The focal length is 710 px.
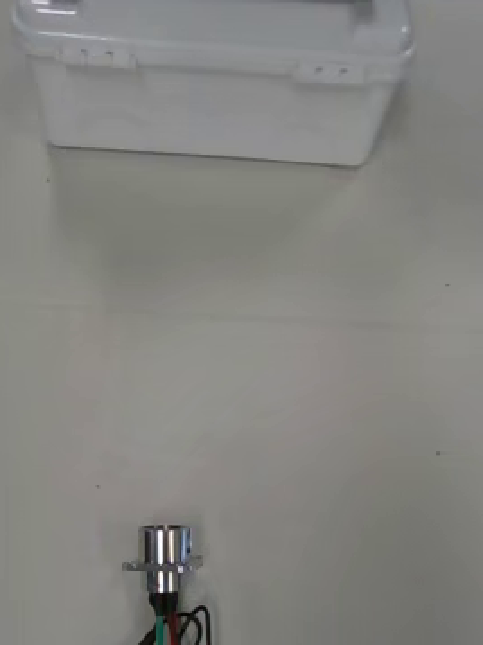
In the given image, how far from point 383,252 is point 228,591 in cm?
26.1

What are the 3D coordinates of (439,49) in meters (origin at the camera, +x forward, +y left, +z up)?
(0.647, -0.177, 0.244)

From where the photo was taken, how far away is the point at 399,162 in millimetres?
557

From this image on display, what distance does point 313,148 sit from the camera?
52.0 centimetres

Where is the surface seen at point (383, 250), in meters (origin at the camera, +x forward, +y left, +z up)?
(0.505, -0.100, 0.050)

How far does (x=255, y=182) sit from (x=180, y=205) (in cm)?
6.2

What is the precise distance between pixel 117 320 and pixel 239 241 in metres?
0.106

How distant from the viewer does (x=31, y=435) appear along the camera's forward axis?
401 millimetres

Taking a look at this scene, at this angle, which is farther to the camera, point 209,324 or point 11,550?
point 209,324

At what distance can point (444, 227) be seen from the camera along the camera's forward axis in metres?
0.524

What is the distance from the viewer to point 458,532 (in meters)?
0.392

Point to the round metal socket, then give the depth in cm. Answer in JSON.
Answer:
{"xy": [169, 552], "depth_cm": 35.2}

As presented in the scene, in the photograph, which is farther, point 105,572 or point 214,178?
point 214,178

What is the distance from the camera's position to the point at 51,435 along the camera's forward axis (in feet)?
1.318

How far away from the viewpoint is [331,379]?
44.0 centimetres

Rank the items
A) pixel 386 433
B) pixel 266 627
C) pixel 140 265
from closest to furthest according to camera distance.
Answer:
pixel 266 627 < pixel 386 433 < pixel 140 265

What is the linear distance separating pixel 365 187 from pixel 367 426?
200 millimetres

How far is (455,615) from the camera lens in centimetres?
36.6
